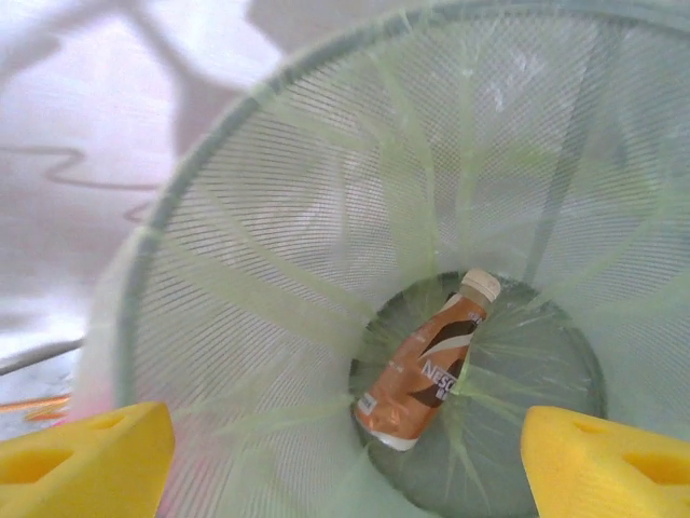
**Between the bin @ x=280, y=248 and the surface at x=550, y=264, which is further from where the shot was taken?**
The surface at x=550, y=264

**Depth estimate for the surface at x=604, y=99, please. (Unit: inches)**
About 7.5 inches

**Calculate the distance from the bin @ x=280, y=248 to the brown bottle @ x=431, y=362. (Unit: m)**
About 0.160 metres

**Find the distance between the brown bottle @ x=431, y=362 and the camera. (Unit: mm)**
About 336 millimetres

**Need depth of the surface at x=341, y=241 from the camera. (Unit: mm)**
About 302 millimetres

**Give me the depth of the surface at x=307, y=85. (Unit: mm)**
About 207 millimetres

